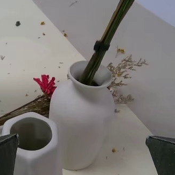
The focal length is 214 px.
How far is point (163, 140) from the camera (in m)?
0.088
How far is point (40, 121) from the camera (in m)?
0.164
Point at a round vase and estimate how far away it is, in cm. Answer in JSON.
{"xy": [81, 120], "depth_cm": 22.5}
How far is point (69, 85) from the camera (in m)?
0.230
